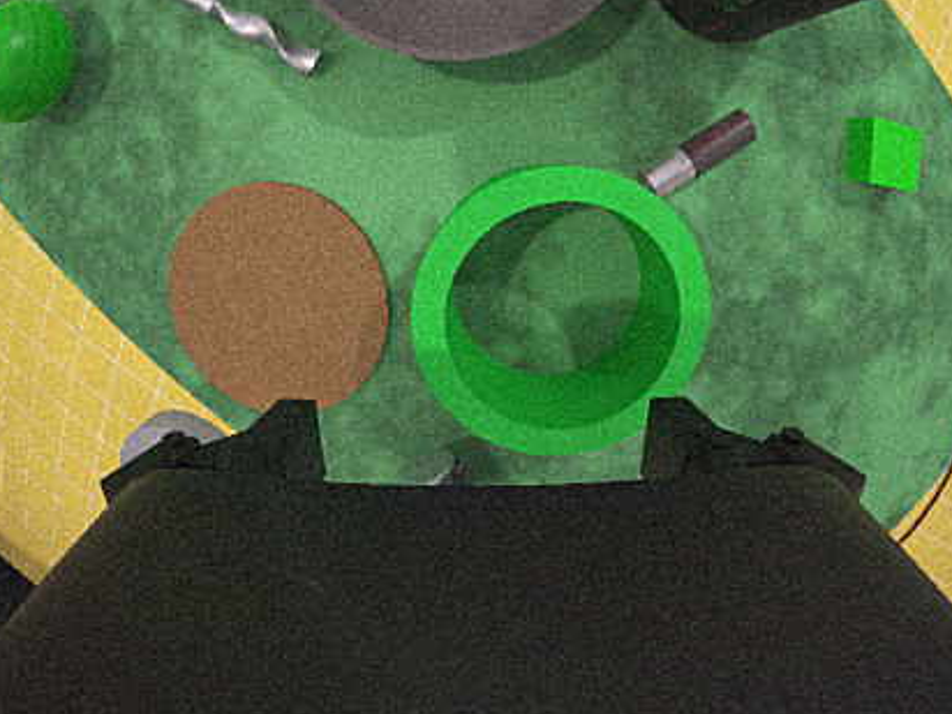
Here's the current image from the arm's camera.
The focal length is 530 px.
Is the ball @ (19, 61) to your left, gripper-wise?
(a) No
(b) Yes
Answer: b
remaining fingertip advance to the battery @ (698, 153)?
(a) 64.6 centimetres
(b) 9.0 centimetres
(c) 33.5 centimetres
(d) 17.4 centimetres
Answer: b
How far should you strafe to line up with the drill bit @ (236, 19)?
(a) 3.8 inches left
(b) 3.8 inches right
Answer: a
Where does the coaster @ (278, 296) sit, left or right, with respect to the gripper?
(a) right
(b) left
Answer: b
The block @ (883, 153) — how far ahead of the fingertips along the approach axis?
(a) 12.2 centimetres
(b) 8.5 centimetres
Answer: b
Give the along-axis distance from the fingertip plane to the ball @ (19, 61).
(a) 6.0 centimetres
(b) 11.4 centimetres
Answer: a
